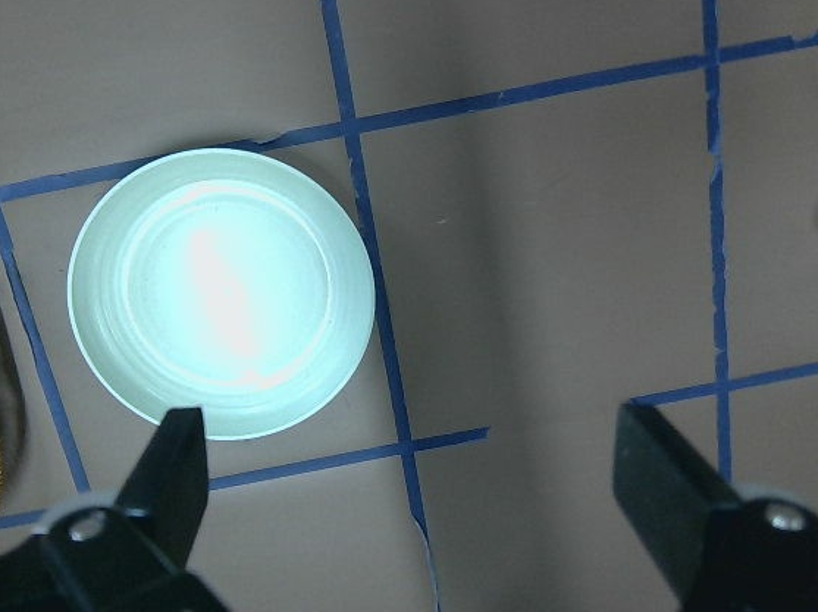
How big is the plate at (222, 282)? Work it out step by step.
True size ≈ 19.7 cm
Opposite edges: (68, 294), (373, 294)
Size in pixels = 373 - 68 = 305 px
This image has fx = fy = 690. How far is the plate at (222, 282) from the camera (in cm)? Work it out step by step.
Distance from the camera = focal length * true size / size in pixels = 690 * 19.7 / 305 = 44.6 cm
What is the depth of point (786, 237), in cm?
48.1
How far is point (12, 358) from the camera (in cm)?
47.3
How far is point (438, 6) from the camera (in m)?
0.427
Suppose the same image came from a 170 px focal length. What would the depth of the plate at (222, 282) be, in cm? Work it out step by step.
Distance from the camera = focal length * true size / size in pixels = 170 * 19.7 / 305 = 11.0 cm
